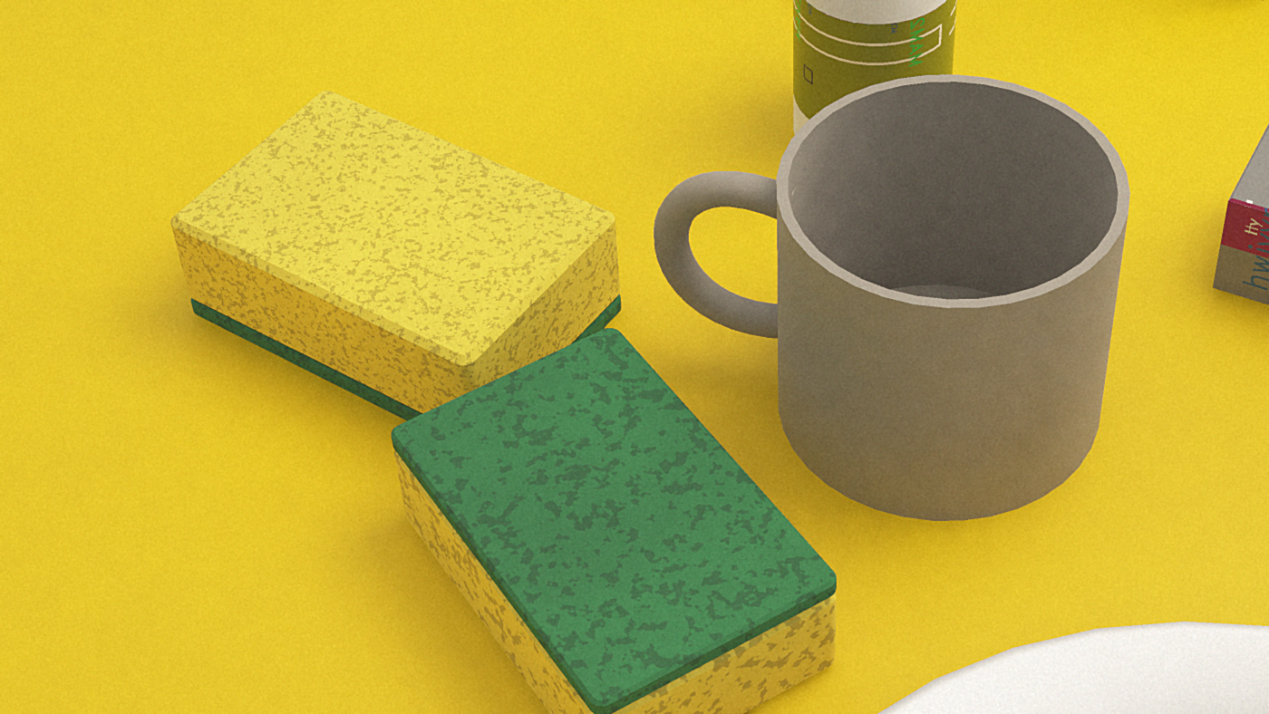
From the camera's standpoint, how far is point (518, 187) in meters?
0.675

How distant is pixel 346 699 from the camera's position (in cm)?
59.7

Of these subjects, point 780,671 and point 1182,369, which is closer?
point 780,671

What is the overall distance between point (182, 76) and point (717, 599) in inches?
12.28

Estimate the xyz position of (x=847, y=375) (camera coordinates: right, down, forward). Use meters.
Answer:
(0.055, 0.005, 0.603)

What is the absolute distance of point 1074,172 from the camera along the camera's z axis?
630 millimetres

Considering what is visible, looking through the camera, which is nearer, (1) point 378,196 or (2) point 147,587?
(2) point 147,587

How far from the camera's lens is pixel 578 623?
0.566 metres

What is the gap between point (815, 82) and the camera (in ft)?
2.337

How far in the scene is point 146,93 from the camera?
77.5 cm

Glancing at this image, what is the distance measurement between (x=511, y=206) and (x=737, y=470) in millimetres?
118

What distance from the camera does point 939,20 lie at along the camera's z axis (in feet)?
2.278

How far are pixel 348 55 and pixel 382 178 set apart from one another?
0.384 ft

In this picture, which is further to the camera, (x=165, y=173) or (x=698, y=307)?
(x=165, y=173)

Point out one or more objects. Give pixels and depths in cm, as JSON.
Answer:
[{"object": "sponge", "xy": [394, 258], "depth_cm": 65.6}]

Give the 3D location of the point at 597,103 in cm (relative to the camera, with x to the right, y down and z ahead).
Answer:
(-1.2, -8.2, 76.0)

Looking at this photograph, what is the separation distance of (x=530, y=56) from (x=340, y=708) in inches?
10.51

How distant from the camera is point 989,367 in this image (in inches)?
23.12
